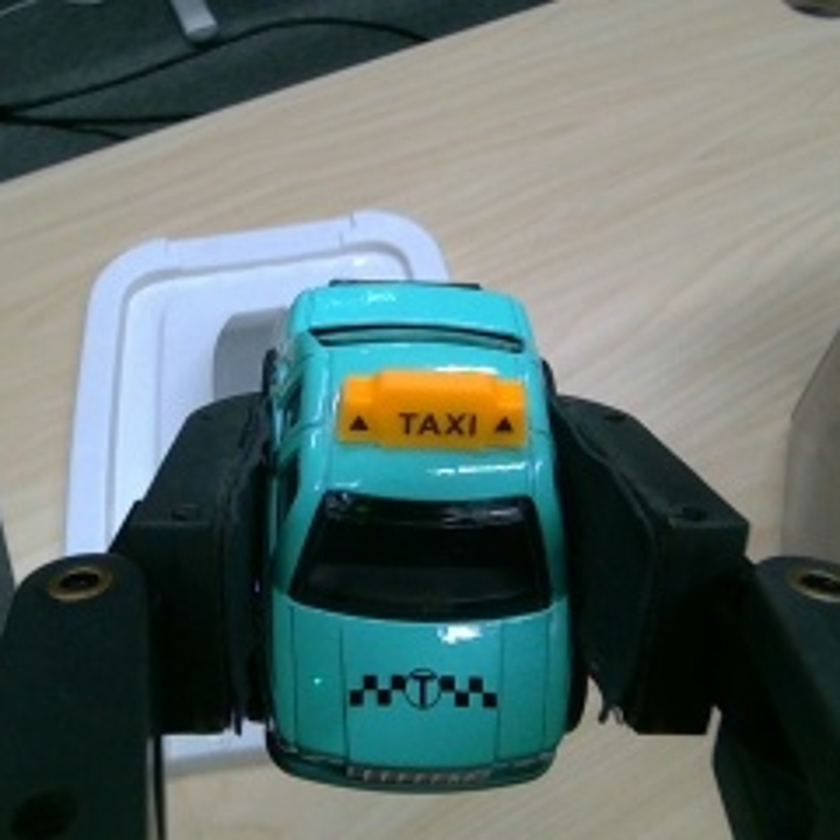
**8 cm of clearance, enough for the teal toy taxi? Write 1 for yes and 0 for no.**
1

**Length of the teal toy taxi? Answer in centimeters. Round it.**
7 cm

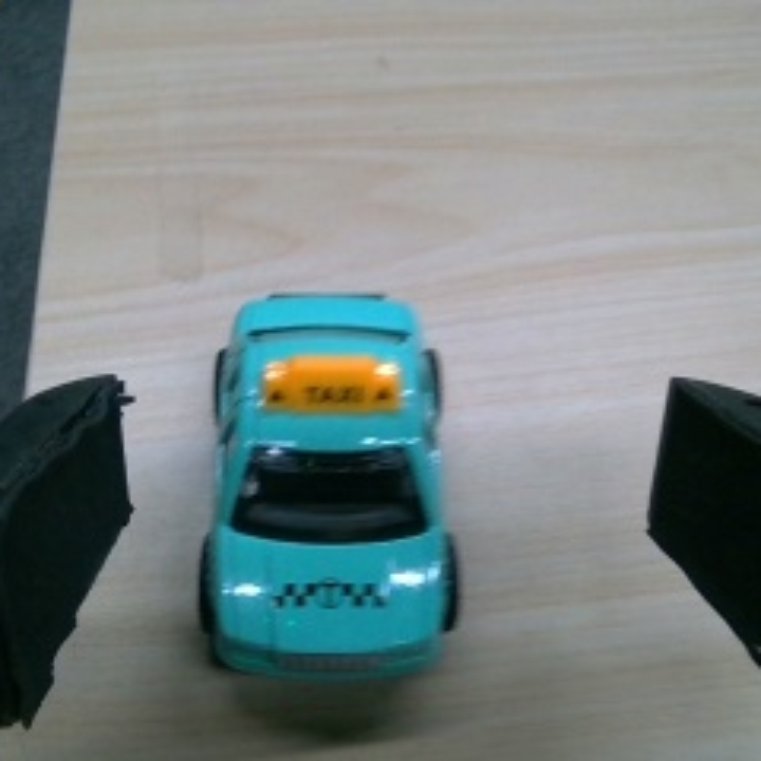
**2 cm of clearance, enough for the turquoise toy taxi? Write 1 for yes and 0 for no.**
0

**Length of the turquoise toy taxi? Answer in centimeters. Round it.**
6 cm

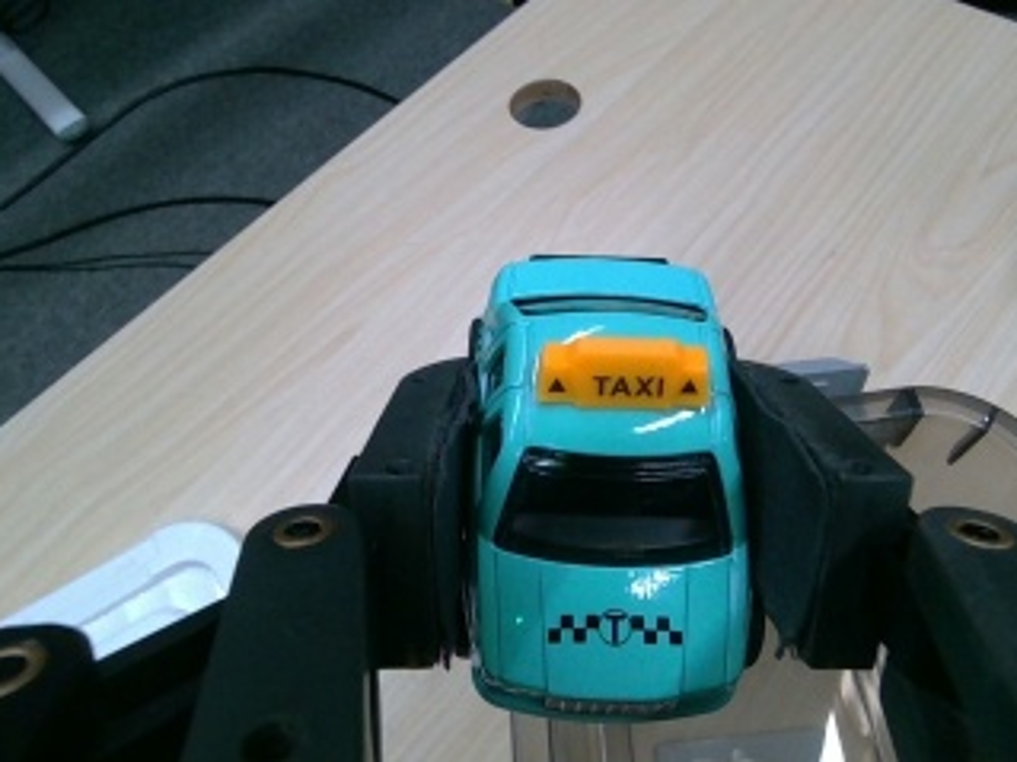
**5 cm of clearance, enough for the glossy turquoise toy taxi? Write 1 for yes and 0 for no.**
1

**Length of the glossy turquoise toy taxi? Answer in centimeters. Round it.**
7 cm

